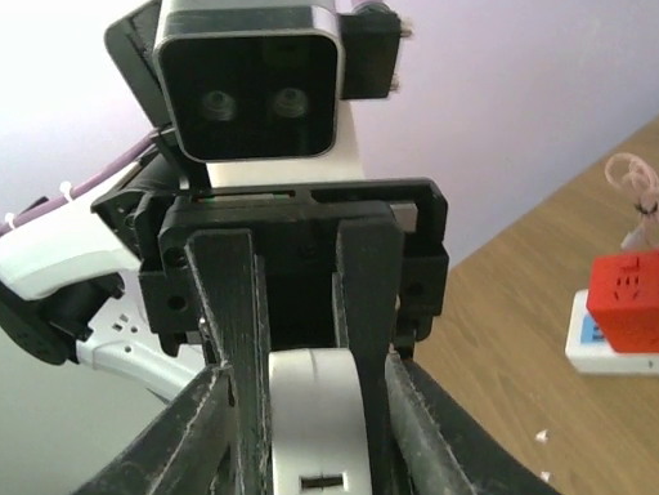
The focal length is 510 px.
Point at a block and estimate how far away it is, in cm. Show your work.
Pixel: (640, 303)
Edges: (639, 252), (643, 351)
Size in pixels = √((643 − 639)² + (351 − 252)²) = 99 px
Actual size ≈ 8.0 cm
Distance from the camera = focal length × actual size ÷ size in pixels = 510 × 8.0 ÷ 99 = 41.2 cm
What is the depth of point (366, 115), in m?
0.671
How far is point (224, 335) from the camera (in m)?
0.123
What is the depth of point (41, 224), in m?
0.361
